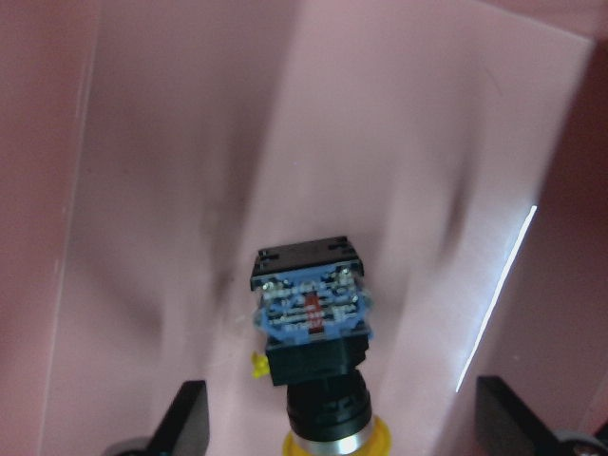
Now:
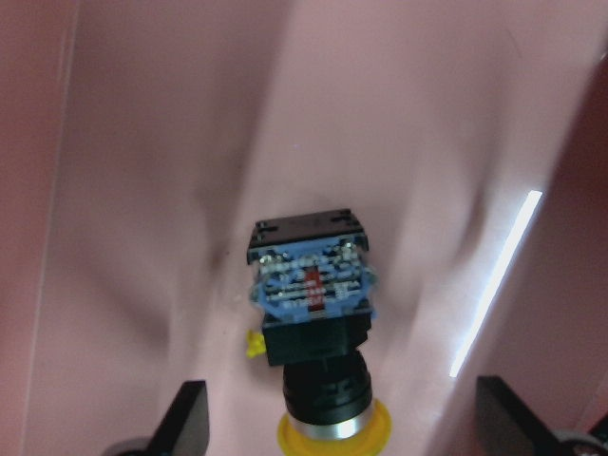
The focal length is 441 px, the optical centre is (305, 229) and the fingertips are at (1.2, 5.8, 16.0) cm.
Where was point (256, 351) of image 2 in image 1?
[261, 372]
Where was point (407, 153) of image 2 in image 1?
[396, 182]
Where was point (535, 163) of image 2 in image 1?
[519, 189]
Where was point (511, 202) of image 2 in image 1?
[499, 226]
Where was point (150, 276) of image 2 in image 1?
[159, 302]
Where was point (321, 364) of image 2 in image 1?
[322, 383]
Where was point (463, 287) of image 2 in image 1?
[455, 306]
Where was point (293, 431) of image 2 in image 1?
[296, 449]
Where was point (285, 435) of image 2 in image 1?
[289, 453]
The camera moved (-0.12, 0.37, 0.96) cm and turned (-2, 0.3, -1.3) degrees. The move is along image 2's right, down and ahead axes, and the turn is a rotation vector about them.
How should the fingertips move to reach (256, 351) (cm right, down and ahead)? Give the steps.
In image 1: (261, 372)
Lens distortion: small
With the camera's turn undone = (261, 372) rotated by (2, -0.3, 1.3) degrees = (256, 354)
Disparity in y = 354 - 351 = 3 px, too small to triangulate
Estimated depth: about 14.3 cm
Right of the camera = (x - centre x) * depth / focal length = (256 - 305) * 14.3 / 441 = -1.6 cm
Down from the camera = (y - centre y) * depth / focal length = (351 - 229) * 14.3 / 441 = 4.0 cm
Offset = (right, down, depth) - fingertips = (-1.6, 4.0, 14.3) - (1.2, 5.8, 16.0) = (-2.8, -1.8, -1.7) cm
Would the fingertips close on that exact spot? no
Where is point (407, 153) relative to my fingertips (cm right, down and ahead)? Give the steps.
In image 1: (396, 182)
Lens distortion: small
With the camera's turn undone = (396, 182) rotated by (2, -0.3, 1.3) degrees = (395, 168)
Disparity in y = 168 - 153 = 15 px
Pixels from centre = 168 - 229 = -61 px
Depth = (focal length * move down - pixels from centre * move ahead) / disparity = (441 * 0.37 - (-61) * 0.96) / 15 = (163.17 - (-58.56)) / 15 = 221.73 / 15 = 14.8 cm
Right of the camera = (x - centre x) * depth / focal length = (407 - 305) * 14.8 / 441 = 3.4 cm
Down from the camera = (y - centre y) * depth / focal length = (153 - 229) * 14.8 / 441 = -2.6 cm
Offset = (right, down, depth) - fingertips = (3.4, -2.6, 14.8) - (1.2, 5.8, 16.0) = (2.2, -8.4, -1.2) cm
Would the fingertips close on that exact spot? no
